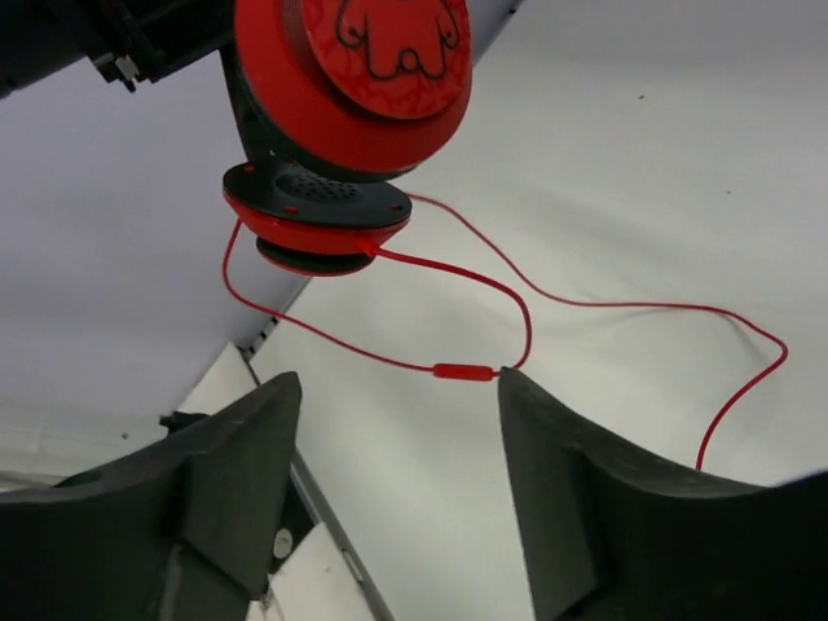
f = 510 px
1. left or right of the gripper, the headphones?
Left
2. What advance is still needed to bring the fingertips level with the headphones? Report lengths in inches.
2.6 in
